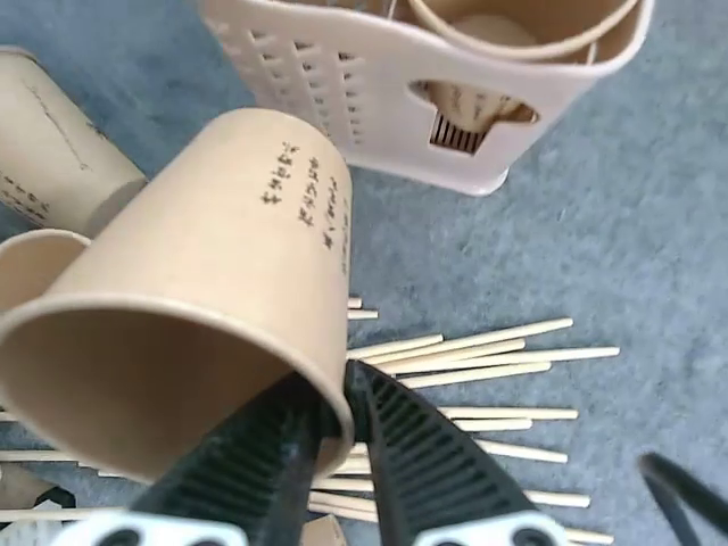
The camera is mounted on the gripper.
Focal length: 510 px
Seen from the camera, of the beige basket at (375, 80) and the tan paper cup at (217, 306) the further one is the beige basket.
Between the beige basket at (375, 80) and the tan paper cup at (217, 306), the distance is 5 inches.
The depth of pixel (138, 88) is 12 inches.
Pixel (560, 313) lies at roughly 12 inches from the camera.
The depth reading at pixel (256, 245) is 4 inches.
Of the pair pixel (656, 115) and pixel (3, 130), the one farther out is pixel (656, 115).
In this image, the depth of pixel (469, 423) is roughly 11 inches.
